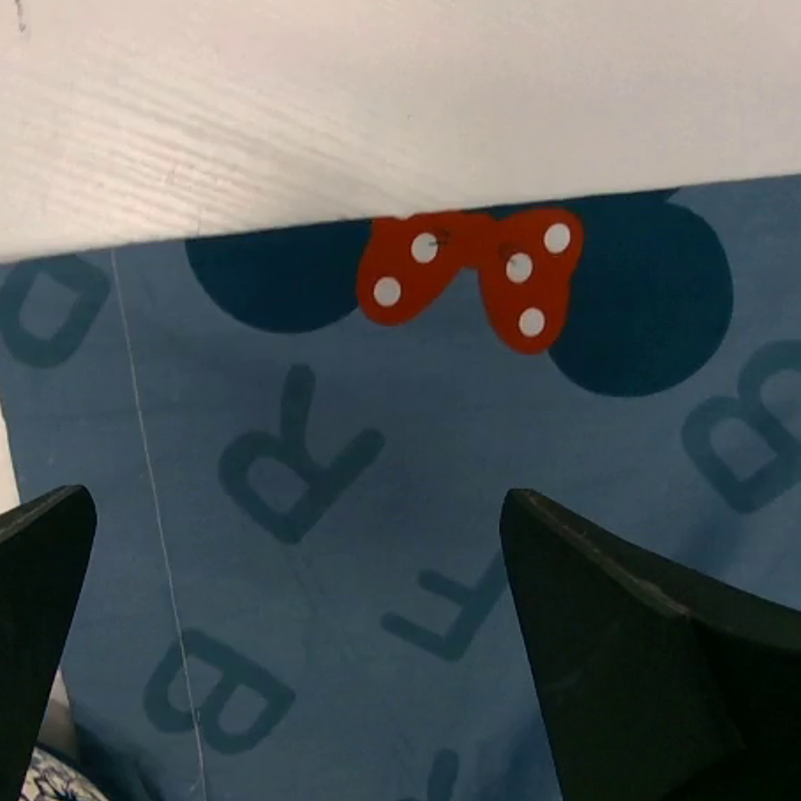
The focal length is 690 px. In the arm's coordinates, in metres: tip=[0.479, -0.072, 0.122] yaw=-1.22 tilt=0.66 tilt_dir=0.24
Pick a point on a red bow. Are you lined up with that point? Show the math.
Red bow: pixel (524, 256)
Going straight down, the gripper lands at: (283, 405)
Error right in the image ~ 0.082 m
Error up in the image ~ 0.053 m
Image right, in the arm's axes = (cos(yaw), sin(yaw)) = (cos(-1.22), sin(-1.22)) = (0.344, -0.939)
Image up, in the arm's axes = (-sin(yaw), cos(yaw)) = (0.939, 0.344)
Move = error right * image right + error up * image up = 0.082 * (0.344, -0.939) + 0.053 * (0.939, 0.344) = (0.078, -0.059) m
Target = tip + move = (0.479, -0.072) + (0.078, -0.059) = (0.557, -0.131) m
Length of the move = sqrt(0.078**2 + (-0.059)**2) = 0.098 m
Lined up (within 0.02 m)? 0.098 >= 0.02, so no
